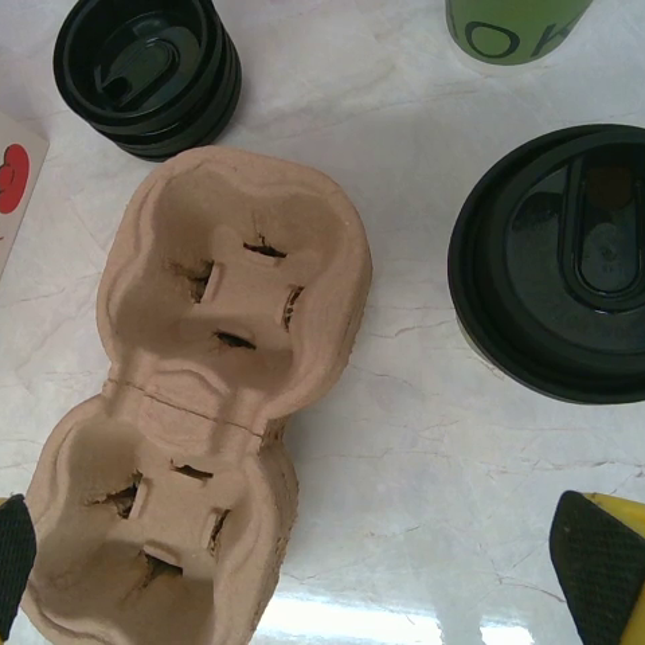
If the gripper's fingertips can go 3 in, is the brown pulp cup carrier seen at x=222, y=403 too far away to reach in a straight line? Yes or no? Yes
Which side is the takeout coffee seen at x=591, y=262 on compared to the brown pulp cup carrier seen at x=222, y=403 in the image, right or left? right
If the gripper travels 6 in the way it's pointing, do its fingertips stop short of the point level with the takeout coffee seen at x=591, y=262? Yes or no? No
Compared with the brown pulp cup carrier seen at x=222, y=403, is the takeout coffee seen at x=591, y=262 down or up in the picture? up
